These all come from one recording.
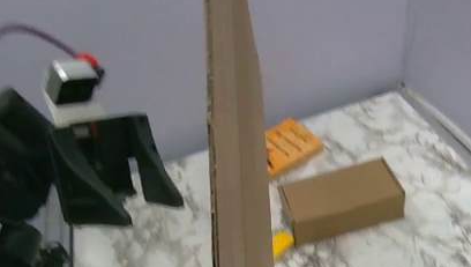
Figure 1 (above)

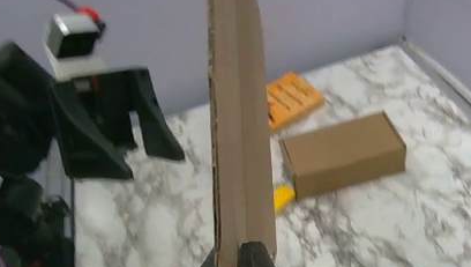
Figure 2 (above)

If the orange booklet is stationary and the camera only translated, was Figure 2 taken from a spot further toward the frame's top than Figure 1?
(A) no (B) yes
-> (A)
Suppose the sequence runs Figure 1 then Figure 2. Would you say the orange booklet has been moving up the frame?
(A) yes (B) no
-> (A)
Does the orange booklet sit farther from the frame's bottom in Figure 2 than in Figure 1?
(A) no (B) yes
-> (B)
